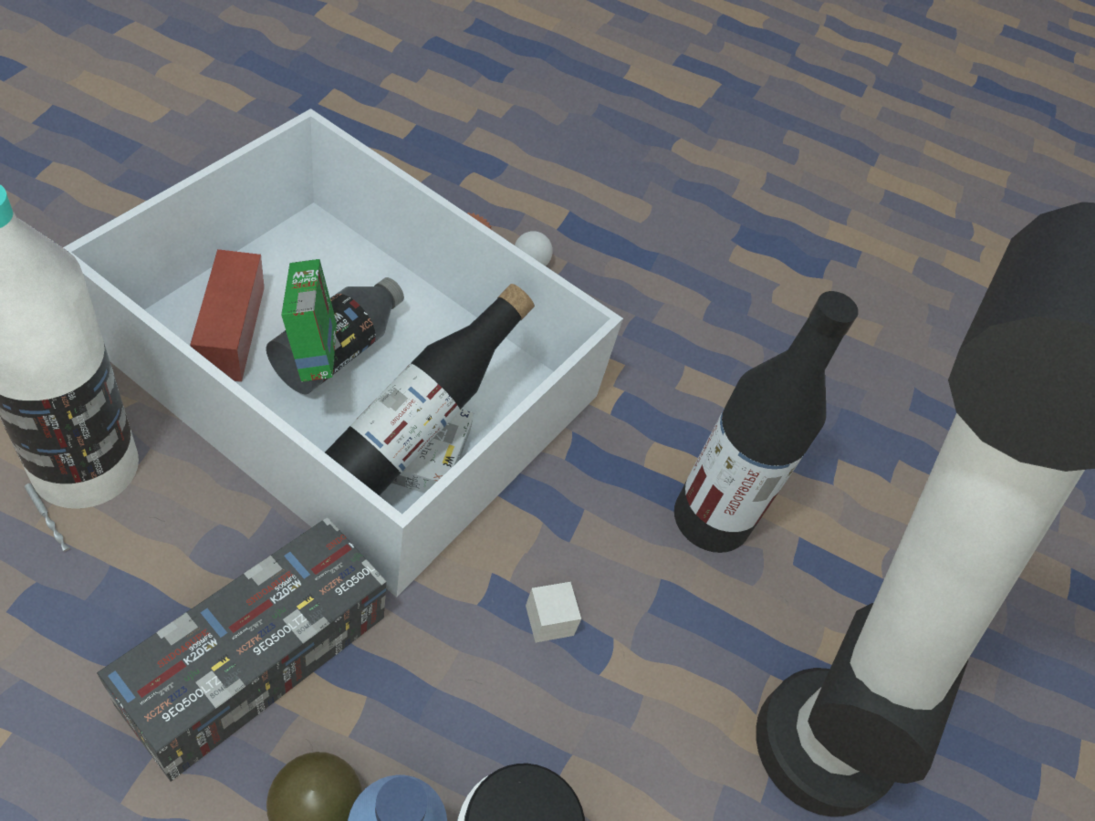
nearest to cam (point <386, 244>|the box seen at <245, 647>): the box seen at <245, 647>
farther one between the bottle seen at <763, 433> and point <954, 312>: point <954, 312>
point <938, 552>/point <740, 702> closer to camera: point <938, 552>
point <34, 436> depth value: 747 mm
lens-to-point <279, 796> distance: 672 mm
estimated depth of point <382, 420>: 823 mm
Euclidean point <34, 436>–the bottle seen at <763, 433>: 562 mm
